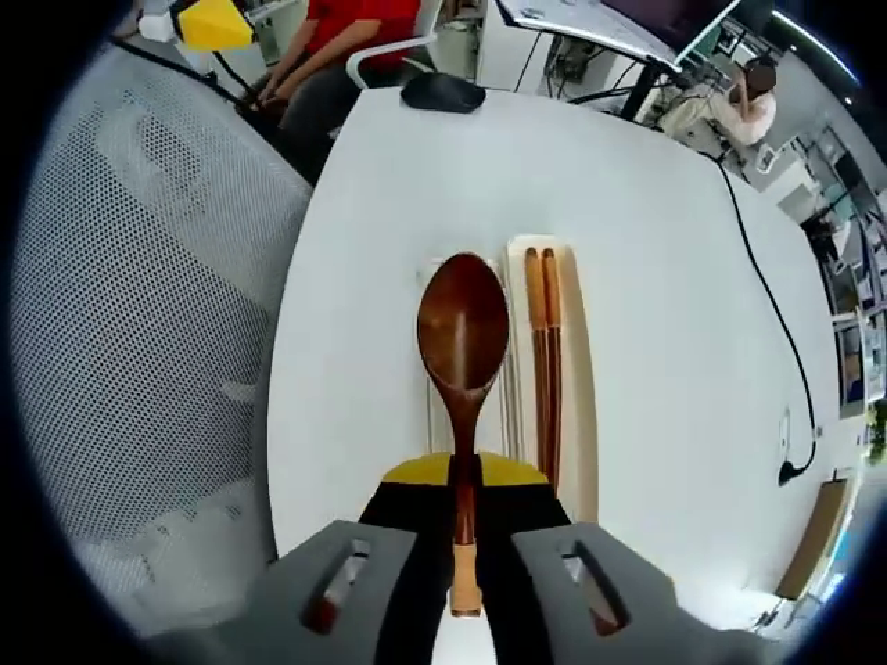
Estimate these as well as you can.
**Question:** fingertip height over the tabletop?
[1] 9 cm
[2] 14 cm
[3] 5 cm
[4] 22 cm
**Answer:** [3] 5 cm

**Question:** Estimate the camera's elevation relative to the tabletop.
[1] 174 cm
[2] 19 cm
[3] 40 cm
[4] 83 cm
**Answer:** [2] 19 cm

